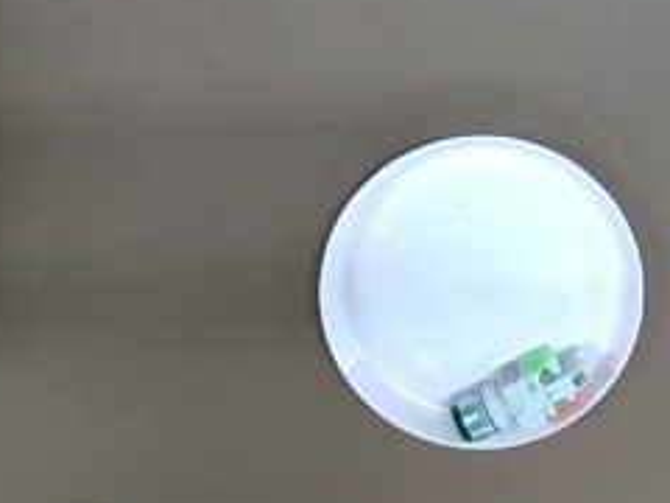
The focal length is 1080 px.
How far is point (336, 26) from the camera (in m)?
0.609
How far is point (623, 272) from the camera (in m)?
0.627
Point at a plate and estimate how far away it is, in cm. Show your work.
Position in the image: (478, 250)
Edges: (369, 180), (594, 406)
Size in the image = √((594 − 369)² + (406 − 180)²) = 319 px
Physical size ≈ 18.3 cm
Distance from the camera = focal length × physical size / size in the image = 1080 × 18.3 / 319 = 62.0 cm
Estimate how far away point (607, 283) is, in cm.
63.2
